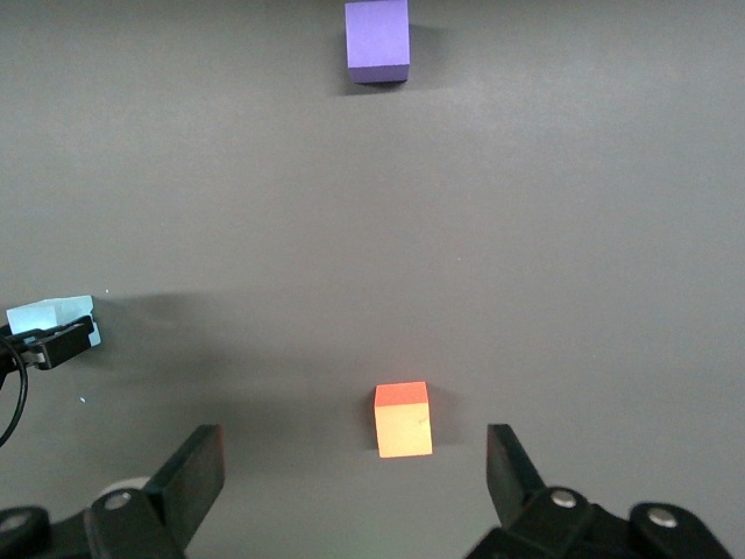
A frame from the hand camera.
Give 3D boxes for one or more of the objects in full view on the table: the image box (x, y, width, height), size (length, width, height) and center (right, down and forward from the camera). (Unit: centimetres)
orange cube: [375, 382, 58, 76], [6.8, 5.9, 6.2], [3.6, 16.1, 53.3] cm

